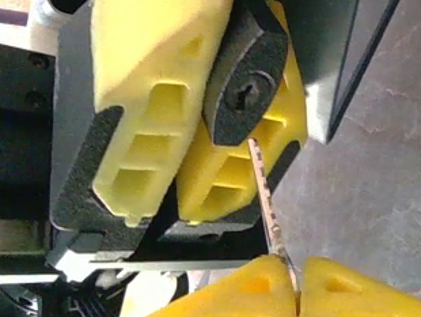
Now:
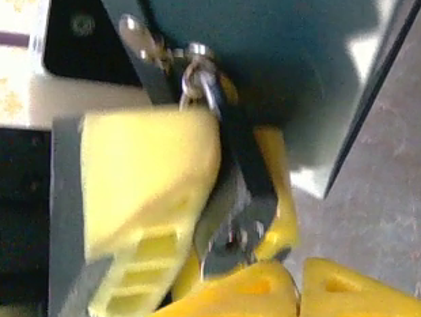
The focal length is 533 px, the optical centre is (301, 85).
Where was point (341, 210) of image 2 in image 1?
[349, 205]
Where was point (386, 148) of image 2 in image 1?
[396, 134]
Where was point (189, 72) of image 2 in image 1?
moved
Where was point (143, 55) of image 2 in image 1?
moved
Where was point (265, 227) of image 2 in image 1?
moved
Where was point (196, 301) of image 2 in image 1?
on the gripper
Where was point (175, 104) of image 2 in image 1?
moved
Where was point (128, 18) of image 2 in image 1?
moved
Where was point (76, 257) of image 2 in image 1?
moved
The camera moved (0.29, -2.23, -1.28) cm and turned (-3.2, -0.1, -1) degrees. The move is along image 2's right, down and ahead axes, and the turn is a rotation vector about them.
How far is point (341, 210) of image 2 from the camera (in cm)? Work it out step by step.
In image 1: (349, 205)
Lens distortion: small
With the camera's turn undone = (349, 205) rotated by (3.2, 0.1, 1) degrees = (348, 175)
Parallax in y = 175 - 210 = -35 px
Pixels from centre = 175 - 85 = 90 px
Depth = (focal length * move down - pixels from centre * move ahead) / parallax = (533 * (-2.23) - 90 * (-1.28)) / (-35) = (-1188.59 - (-115.2)) / (-35) = -1073.39 / (-35) = 30.7 cm
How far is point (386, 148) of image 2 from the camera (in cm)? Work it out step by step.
In image 1: (396, 134)
Lens distortion: small
With the camera's turn undone = (396, 134) rotated by (3.2, 0.1, 1) degrees = (396, 106)
Parallax in y = 106 - 148 = -42 px
Pixels from centre = 106 - 85 = 21 px
Depth = (focal length * move down - pixels from centre * move ahead) / parallax = (533 * (-2.23) - 21 * (-1.28)) / (-42) = (-1188.59 - (-26.88)) / (-42) = -1161.71 / (-42) = 27.7 cm
